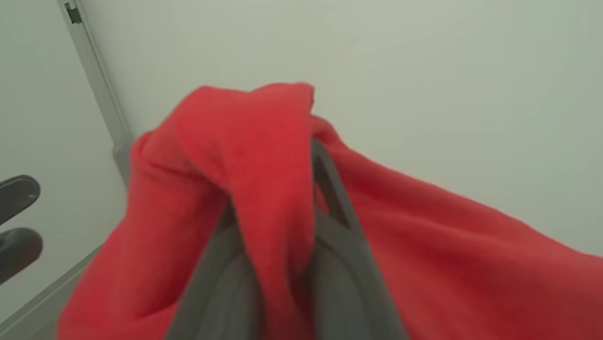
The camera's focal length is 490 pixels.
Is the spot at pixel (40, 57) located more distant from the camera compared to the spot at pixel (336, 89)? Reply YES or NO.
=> YES
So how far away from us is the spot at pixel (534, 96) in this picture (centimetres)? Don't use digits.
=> Forty-eight centimetres
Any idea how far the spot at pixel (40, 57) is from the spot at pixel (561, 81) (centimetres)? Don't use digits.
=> Seventy-one centimetres
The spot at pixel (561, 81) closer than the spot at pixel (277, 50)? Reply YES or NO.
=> YES
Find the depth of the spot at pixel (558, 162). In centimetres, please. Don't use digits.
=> Forty-nine centimetres
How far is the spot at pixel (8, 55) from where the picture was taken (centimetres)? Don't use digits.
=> Seventy centimetres
